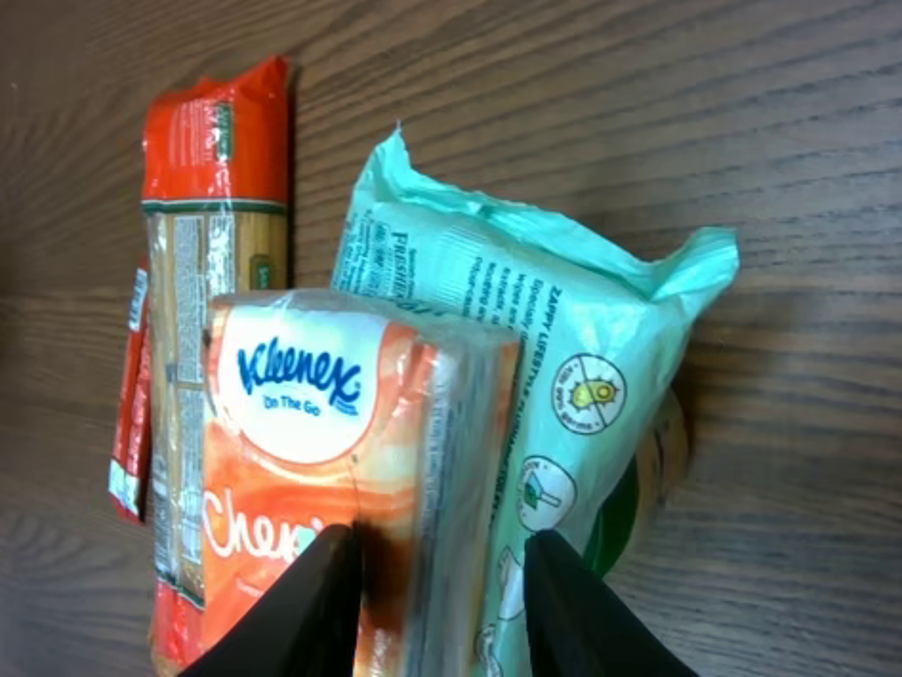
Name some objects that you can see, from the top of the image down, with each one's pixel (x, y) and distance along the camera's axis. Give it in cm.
1. red spaghetti package: [216, 187]; 26.5 cm
2. light green plastic packet: [605, 330]; 9.7 cm
3. orange Kleenex tissue pack: [323, 409]; 9.7 cm
4. red spaghetti package: [119, 485]; 36.3 cm

